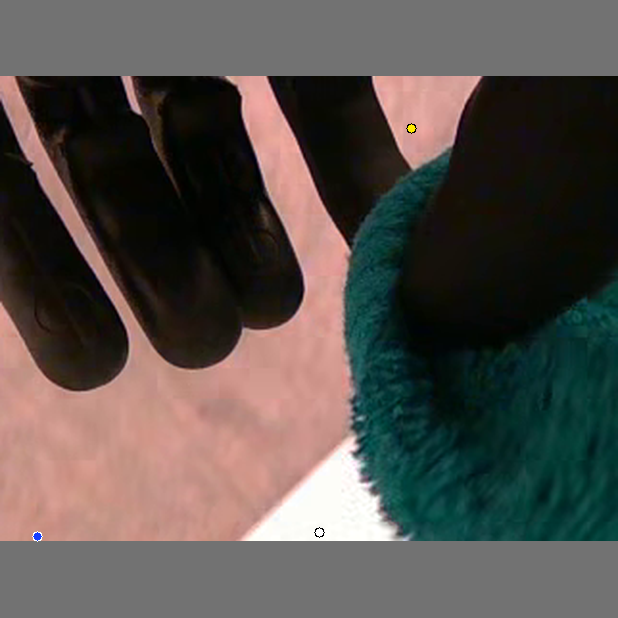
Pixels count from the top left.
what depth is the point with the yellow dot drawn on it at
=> 0.809 meters
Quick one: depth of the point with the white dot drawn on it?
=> 0.594 meters
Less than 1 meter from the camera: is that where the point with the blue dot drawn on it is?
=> Yes
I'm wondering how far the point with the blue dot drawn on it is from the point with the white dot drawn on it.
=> 0.238 meters
